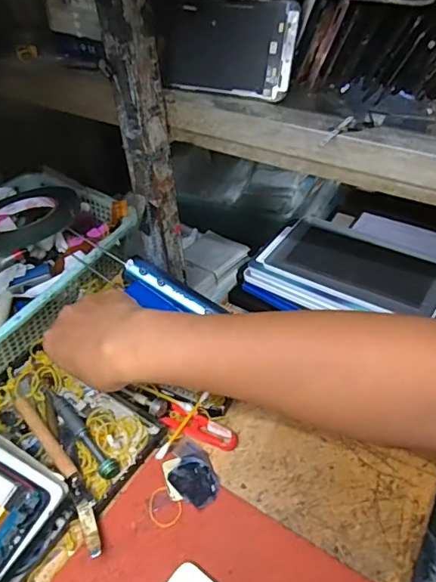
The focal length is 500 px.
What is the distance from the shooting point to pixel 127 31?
35.7 centimetres

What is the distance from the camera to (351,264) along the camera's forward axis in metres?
0.53

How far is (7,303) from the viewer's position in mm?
514

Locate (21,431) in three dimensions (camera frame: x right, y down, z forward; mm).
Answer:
(-176, 126, 455)

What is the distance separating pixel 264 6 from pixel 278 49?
0.108 feet

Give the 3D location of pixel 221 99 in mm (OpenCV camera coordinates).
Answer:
(3, -156, 408)

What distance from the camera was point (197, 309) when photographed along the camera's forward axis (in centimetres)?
49.5

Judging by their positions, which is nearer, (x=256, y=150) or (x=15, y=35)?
(x=256, y=150)

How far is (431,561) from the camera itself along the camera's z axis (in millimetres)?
464

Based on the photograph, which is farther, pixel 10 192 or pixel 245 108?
pixel 10 192

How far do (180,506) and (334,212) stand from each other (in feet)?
1.38

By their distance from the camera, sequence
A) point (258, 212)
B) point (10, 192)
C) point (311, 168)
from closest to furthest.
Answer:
point (311, 168) → point (10, 192) → point (258, 212)

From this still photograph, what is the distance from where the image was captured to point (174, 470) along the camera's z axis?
0.42 metres

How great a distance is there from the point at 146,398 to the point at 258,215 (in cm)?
44.7

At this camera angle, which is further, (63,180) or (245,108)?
(63,180)

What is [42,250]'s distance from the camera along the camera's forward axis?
58.0 cm

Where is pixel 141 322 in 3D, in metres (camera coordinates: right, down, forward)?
(-0.057, 0.023, 0.377)

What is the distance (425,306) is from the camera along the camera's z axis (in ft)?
1.57

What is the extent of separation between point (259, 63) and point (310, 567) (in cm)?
38.0

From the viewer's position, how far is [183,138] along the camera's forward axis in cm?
43.6

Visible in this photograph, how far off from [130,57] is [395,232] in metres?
0.38

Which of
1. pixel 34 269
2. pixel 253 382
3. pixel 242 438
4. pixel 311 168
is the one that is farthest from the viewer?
pixel 34 269

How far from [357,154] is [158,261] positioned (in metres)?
0.23
